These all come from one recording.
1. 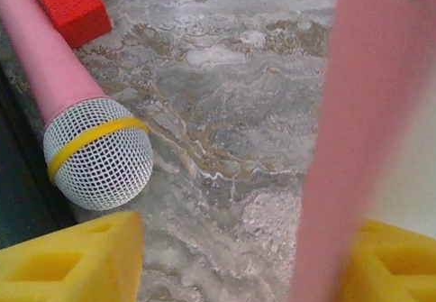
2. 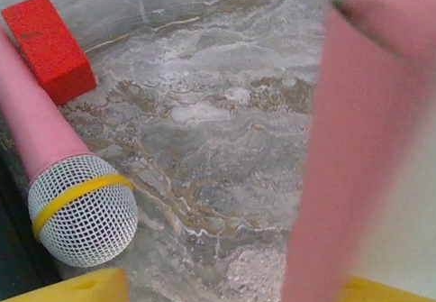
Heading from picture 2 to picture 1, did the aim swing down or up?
down

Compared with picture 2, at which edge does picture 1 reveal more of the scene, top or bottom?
bottom

